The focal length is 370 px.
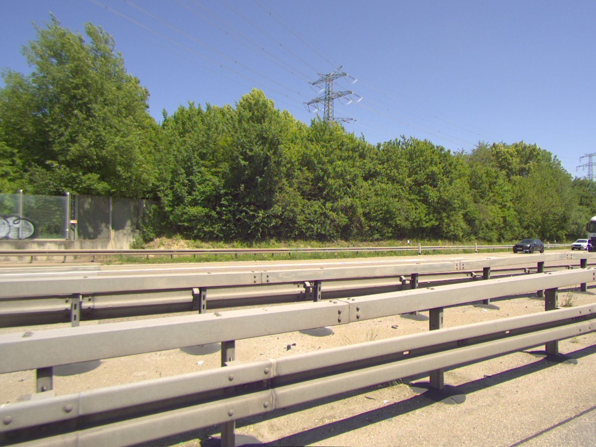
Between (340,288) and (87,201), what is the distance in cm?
2147

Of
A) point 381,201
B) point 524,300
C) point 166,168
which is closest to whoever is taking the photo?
point 524,300

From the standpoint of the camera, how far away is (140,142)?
28.5 meters

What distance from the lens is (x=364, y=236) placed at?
118 feet

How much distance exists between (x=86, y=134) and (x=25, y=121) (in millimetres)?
3139

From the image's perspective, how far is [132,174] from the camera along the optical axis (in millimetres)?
24108

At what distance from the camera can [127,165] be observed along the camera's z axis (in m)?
24.6

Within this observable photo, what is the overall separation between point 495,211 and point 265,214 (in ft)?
124

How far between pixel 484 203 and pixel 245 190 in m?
37.1

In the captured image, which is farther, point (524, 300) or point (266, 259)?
point (266, 259)

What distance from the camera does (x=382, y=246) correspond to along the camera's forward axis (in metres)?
30.4

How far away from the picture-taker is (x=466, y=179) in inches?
2151

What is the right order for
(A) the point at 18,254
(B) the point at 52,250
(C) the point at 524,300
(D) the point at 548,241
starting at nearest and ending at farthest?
(C) the point at 524,300
(A) the point at 18,254
(B) the point at 52,250
(D) the point at 548,241

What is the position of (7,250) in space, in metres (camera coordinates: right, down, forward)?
(-6.92, 0.62, 9.04)

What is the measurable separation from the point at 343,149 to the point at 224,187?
44.8ft

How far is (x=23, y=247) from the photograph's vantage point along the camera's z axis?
9.33 meters

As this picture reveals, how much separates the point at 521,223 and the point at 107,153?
58.8m

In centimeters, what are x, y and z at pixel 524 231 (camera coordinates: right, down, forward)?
(3561, 119, 5623)

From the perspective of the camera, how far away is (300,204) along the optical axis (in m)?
31.4

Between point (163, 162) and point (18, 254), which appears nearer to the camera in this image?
point (18, 254)

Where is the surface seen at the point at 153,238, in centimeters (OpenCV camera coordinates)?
(-996, 98, 2580)

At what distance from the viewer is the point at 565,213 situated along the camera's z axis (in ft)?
214
